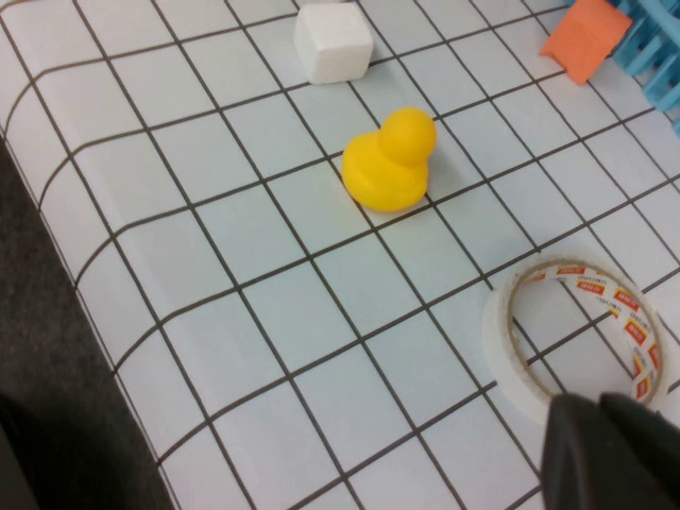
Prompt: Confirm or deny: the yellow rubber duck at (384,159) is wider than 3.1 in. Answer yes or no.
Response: no

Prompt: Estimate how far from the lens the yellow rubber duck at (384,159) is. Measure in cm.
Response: It's about 32.7 cm away.

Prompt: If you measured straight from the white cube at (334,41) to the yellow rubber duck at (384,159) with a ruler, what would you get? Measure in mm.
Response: About 80 mm.

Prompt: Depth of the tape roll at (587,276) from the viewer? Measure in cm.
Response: About 33.8 cm.

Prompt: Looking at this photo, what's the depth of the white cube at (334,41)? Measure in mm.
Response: 356 mm or so.

